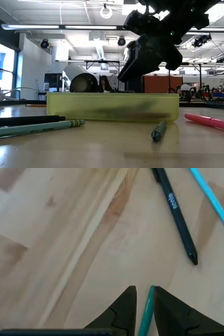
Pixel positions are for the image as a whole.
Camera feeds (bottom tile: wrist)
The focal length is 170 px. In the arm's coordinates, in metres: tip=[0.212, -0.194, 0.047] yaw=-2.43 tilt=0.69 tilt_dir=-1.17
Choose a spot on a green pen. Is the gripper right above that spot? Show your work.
Green pen: pixel (143, 322)
Where the gripper would land: (128, 302)
Error right in the image ≈ 0.014 m
Error up in the image ≈ -0.017 m
Image right, in the arm's axes = (cos(yaw), sin(yaw)) = (cos(-2.43), sin(-2.43)) = (-0.757, -0.653)
Image up, in the arm's axes = (-sin(yaw), cos(yaw)) = (0.653, -0.757)
Move = error right · image right + error up · image up = 0.014 · (-0.757, -0.653) + (-0.017) · (0.653, -0.757) = (-0.022, 0.004) m
Target = tip + move = (0.212, -0.194) + (-0.022, 0.004) = (0.190, -0.190) m
Length of the move = √((-0.022)² + 0.004²) = 0.022 m
Lined up (within 0.02 m)? 0.022 ≥ 0.02, so no
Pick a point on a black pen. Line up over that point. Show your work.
Black pen: pixel (177, 213)
Where the gripper would land: (128, 302)
Error right in the image ≈ 0.051 m
Error up in the image ≈ 0.093 m
Image right, in the arm's axes = (cos(yaw), sin(yaw)) = (cos(-2.43), sin(-2.43)) = (-0.757, -0.653)
Image up, in the arm's axes = (-sin(yaw), cos(yaw)) = (0.653, -0.757)
Move = error right · image right + error up · image up = 0.051 · (-0.757, -0.653) + 0.093 · (0.653, -0.757) = (0.022, -0.104) m
Target = tip + move = (0.212, -0.194) + (0.022, -0.104) = (0.234, -0.298) m
Length of the move = √(0.022² + (-0.104)²) = 0.106 m
Lined up before the move (within 0.02 m)? 0.106 ≥ 0.02, so no
